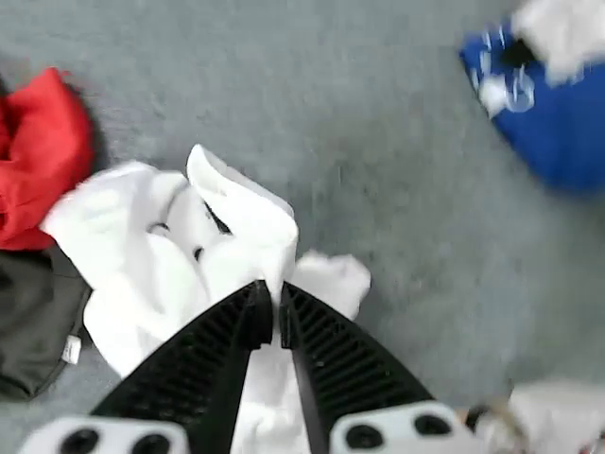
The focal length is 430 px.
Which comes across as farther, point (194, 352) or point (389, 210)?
point (389, 210)

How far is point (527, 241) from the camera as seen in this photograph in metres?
0.332

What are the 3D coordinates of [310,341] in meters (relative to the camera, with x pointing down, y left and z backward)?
(0.030, -0.005, -0.106)

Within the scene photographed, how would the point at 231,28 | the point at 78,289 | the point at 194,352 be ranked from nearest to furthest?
the point at 194,352 < the point at 78,289 < the point at 231,28

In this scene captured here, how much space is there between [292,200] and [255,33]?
0.148 meters

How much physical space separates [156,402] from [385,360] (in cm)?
4.9

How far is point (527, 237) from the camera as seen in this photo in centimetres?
33.2

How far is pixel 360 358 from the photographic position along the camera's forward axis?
0.320 ft

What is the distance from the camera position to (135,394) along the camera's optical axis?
8.5 cm

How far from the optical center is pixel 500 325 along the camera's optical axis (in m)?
0.317

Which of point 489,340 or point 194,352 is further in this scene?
point 489,340

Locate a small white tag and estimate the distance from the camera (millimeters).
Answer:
(71, 350), 294 millimeters

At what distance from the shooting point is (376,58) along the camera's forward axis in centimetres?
36.2

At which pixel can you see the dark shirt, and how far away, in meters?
(33,332), 0.287 meters

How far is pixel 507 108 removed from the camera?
1.108 ft

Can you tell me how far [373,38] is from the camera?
14.44 inches

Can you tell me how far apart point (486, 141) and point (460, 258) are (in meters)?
0.099

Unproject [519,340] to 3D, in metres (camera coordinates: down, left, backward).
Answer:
(0.087, -0.167, -0.315)

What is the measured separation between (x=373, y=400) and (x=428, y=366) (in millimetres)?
251
